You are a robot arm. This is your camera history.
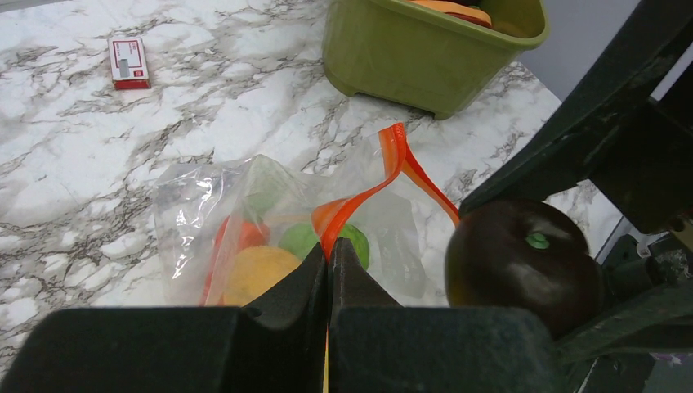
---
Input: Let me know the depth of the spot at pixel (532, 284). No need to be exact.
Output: about 12cm
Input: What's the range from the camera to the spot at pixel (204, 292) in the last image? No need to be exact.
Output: about 34cm
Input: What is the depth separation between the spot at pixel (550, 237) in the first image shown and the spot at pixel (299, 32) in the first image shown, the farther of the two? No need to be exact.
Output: about 41cm
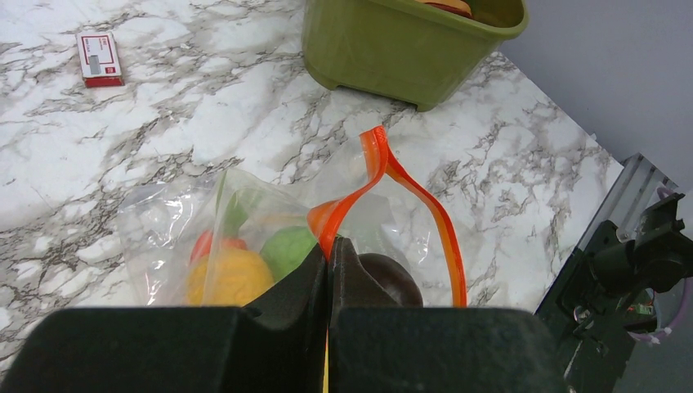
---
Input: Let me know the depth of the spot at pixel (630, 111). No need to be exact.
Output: about 63cm
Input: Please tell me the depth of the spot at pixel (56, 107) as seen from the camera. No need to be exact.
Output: about 38cm
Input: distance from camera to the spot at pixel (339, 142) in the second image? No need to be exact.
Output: about 47cm
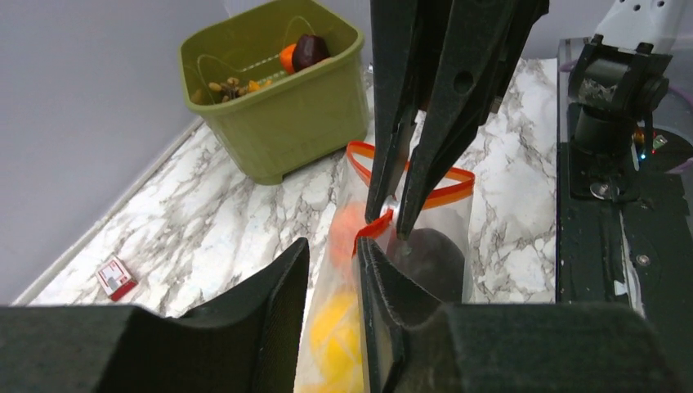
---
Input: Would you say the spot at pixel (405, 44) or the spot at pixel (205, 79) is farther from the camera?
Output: the spot at pixel (205, 79)
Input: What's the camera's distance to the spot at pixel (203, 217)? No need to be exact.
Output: about 58cm
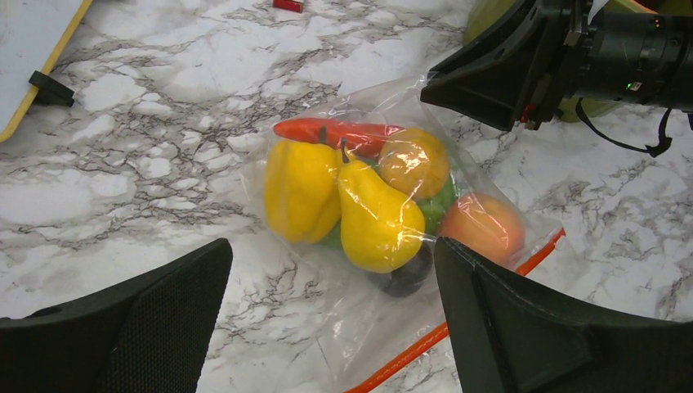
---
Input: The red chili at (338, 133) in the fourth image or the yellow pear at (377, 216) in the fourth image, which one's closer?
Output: the yellow pear
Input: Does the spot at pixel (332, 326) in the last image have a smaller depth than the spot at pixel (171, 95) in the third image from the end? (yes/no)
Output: yes
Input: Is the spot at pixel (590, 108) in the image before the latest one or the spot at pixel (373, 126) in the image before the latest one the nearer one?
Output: the spot at pixel (590, 108) in the image before the latest one
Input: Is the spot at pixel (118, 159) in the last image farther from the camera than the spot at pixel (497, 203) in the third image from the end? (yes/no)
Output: no
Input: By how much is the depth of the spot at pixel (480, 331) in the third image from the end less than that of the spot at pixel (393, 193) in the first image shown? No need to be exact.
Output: 42cm
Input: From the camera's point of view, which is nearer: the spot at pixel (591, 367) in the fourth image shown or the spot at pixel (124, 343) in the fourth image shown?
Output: the spot at pixel (591, 367) in the fourth image shown
